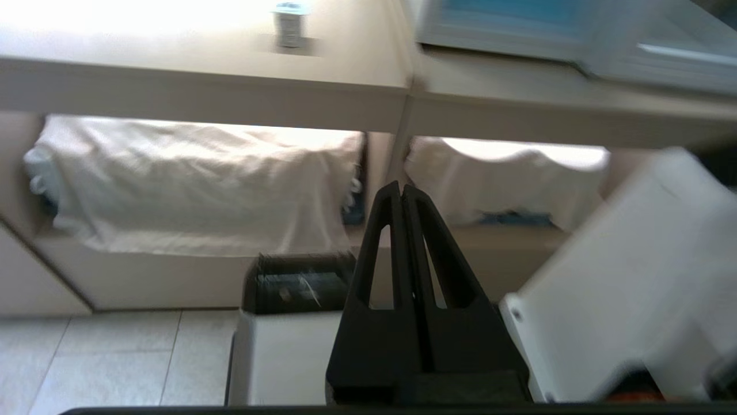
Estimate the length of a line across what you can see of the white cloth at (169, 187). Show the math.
Real span ~ 69.2 cm
Edge pixels: (42, 181), (343, 197)
Apparent span = sqrt((343 - 42)**2 + (197 - 181)**2) = 301 px
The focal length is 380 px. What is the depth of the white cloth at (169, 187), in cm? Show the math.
Distance from the camera = focal length * real span / apparent span = 380 * 69.2 / 301 = 87.4 cm
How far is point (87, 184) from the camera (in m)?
0.866
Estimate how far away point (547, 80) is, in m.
0.720
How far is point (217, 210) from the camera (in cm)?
93.8
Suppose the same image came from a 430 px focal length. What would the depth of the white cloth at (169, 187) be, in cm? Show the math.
Distance from the camera = focal length * real span / apparent span = 430 * 69.2 / 301 = 98.9 cm
